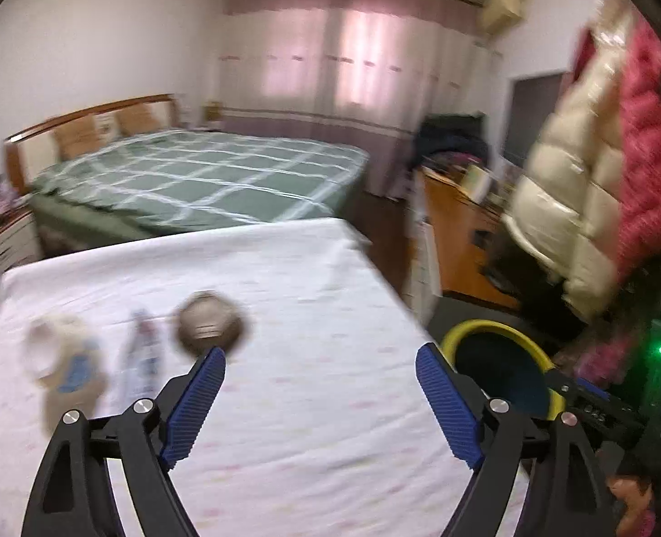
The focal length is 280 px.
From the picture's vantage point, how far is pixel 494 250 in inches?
29.55

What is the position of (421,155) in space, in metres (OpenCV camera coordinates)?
(0.793, -0.977, 2.180)

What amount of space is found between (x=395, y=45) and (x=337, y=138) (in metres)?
1.26

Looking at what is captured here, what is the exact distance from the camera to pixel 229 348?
256 millimetres

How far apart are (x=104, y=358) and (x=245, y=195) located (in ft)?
2.99

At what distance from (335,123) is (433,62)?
128.2 centimetres

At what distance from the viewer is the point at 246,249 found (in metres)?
0.39

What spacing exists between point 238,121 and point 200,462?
11.345 ft

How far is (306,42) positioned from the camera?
7.466ft

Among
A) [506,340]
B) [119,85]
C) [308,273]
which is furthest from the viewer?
[119,85]

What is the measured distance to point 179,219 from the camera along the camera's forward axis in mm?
815

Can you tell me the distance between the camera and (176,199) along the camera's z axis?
37.44 inches

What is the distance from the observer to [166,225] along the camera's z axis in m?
0.79

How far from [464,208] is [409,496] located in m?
1.44

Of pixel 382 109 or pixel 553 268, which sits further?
pixel 382 109

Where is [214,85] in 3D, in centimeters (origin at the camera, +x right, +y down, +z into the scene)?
(-139.7, -228.1, 268.2)

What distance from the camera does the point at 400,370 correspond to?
271 millimetres

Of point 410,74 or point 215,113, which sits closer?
point 410,74

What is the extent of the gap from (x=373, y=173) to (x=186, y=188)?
85.04 inches

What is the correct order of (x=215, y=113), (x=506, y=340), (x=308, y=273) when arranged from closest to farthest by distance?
1. (x=308, y=273)
2. (x=506, y=340)
3. (x=215, y=113)

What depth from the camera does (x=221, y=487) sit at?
14.9cm

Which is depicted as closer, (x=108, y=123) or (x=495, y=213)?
(x=495, y=213)

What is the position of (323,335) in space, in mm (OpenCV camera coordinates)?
(-7, 72, 295)
